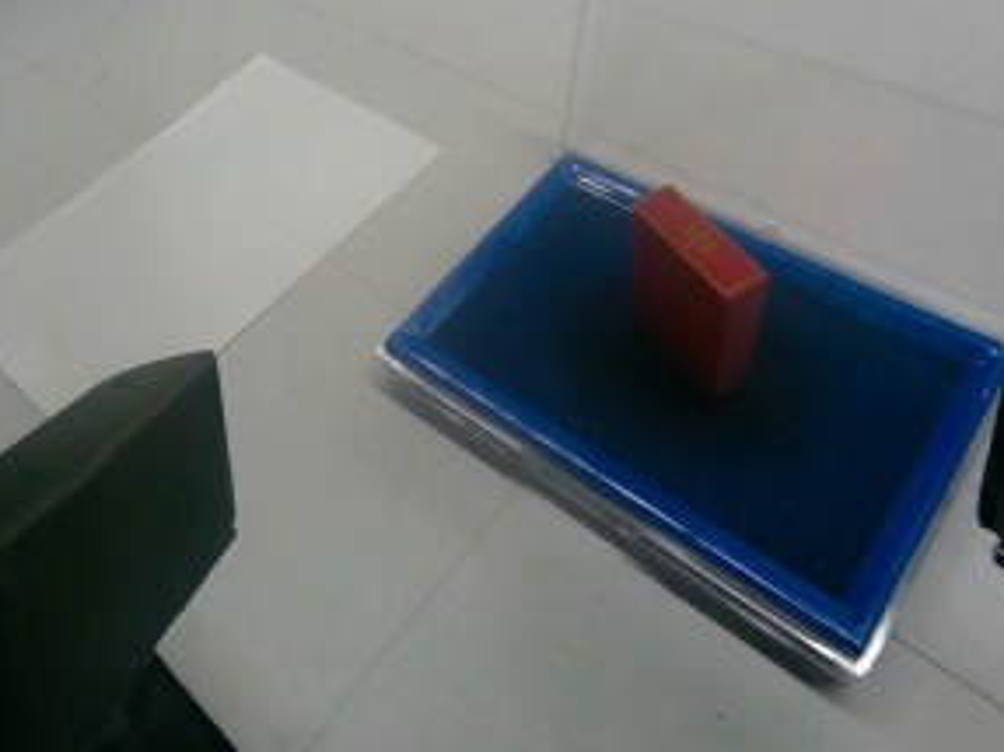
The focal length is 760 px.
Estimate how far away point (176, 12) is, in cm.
34.0
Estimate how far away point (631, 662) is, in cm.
16.8
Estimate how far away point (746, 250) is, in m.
0.20
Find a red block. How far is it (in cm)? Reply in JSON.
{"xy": [701, 288], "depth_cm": 15.6}
